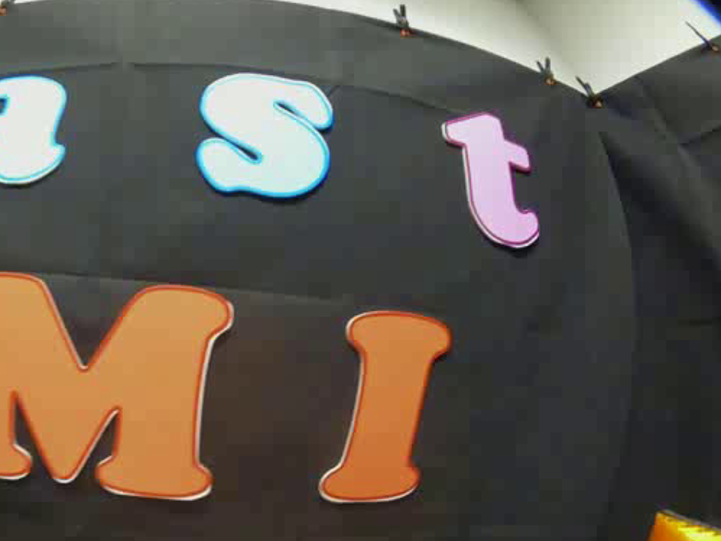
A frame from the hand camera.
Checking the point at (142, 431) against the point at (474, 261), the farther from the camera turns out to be the point at (474, 261).
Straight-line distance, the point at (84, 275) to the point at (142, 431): 26 centimeters.
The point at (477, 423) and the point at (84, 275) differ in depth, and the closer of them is the point at (84, 275).
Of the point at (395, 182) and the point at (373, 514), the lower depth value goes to the point at (373, 514).
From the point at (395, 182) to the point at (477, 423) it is 45 centimeters.
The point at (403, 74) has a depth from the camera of 85 centimeters.
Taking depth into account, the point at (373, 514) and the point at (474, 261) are 49 centimeters apart.
